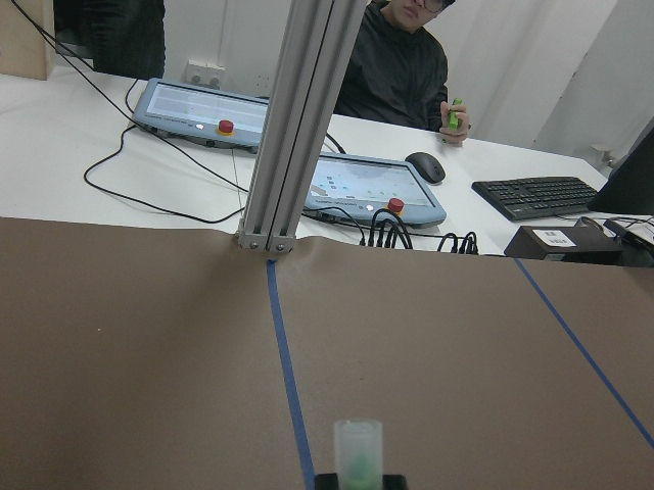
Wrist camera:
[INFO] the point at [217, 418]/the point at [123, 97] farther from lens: The point at [123, 97]
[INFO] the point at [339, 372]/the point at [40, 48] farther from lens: The point at [40, 48]
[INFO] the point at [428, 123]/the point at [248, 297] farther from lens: The point at [428, 123]
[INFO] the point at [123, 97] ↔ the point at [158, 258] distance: 65cm
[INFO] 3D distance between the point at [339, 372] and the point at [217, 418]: 13cm
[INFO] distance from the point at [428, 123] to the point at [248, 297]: 120cm
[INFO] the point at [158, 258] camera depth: 52cm
